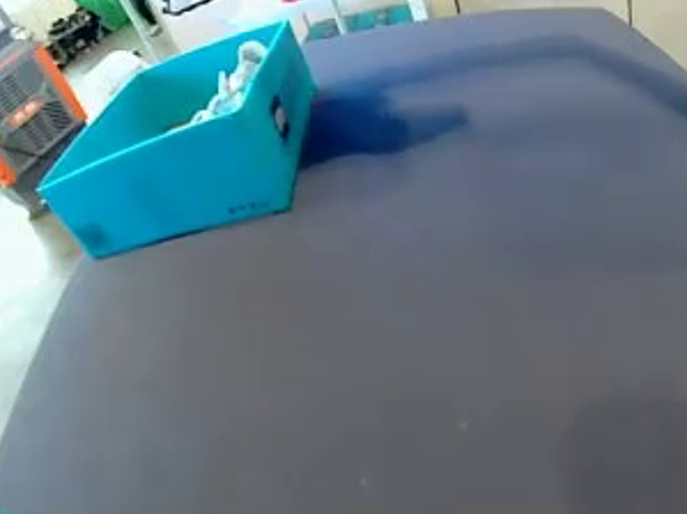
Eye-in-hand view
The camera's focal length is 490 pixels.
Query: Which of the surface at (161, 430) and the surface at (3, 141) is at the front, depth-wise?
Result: The surface at (161, 430).
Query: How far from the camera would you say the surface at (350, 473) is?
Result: 31.5 cm.
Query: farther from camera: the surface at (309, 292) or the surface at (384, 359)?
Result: The surface at (309, 292).
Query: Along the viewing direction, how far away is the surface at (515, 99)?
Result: 63.7 cm.
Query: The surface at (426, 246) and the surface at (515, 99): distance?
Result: 32.5 cm.
